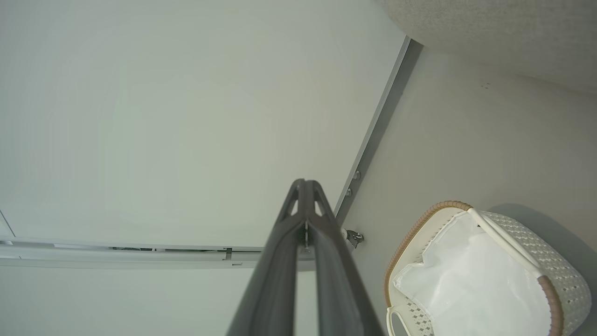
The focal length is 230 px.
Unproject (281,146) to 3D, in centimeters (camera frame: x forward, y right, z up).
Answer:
(75.1, -5.9, 12.8)

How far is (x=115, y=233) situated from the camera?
82.7cm

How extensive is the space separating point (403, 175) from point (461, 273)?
0.344m

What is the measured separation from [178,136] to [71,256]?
1.955ft

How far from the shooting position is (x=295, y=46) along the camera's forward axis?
0.601 metres

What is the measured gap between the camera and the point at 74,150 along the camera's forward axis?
2.042 feet

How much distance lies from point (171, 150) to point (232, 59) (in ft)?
1.087

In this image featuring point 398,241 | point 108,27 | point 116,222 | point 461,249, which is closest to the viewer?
point 461,249

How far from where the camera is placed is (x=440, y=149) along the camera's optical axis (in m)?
0.585

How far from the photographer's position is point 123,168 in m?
0.688

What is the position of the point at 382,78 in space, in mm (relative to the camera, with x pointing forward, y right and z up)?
(675, 250, 321)

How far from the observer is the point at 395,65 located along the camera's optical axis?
2.163 feet

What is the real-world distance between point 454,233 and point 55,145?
1.017 m

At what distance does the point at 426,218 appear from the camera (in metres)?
0.401

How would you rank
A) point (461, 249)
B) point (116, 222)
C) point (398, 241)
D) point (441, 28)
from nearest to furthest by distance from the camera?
point (441, 28) < point (461, 249) < point (398, 241) < point (116, 222)

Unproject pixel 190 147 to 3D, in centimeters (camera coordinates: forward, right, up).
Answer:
(70.1, -33.8, 11.7)

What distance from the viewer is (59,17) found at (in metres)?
0.457

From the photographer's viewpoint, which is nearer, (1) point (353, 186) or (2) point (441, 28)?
(2) point (441, 28)

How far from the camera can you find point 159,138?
66.4 centimetres

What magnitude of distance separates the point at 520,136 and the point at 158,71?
827mm

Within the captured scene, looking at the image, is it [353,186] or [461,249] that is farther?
[353,186]

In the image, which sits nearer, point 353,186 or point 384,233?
point 384,233

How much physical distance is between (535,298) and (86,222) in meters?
1.193
